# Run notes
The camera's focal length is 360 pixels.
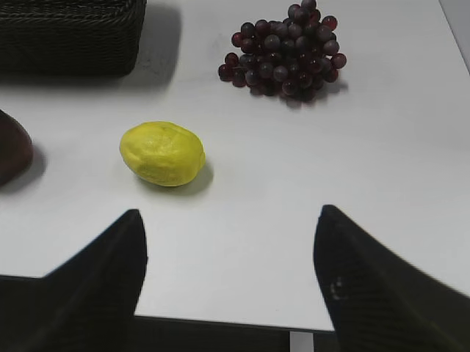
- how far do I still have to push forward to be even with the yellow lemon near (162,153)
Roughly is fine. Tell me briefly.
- Approx. 24 cm.
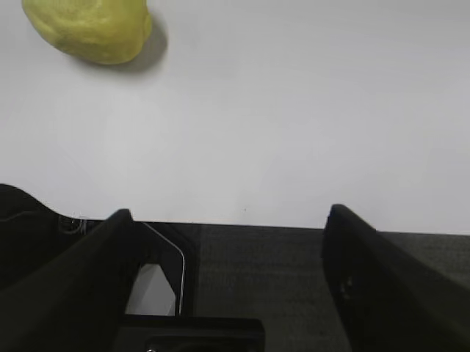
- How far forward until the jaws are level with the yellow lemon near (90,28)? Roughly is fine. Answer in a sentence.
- It's 17 cm.
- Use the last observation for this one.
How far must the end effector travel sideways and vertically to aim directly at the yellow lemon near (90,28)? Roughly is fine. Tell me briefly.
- 10 cm to the left and 5 cm up.
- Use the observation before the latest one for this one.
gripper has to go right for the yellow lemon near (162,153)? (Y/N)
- N
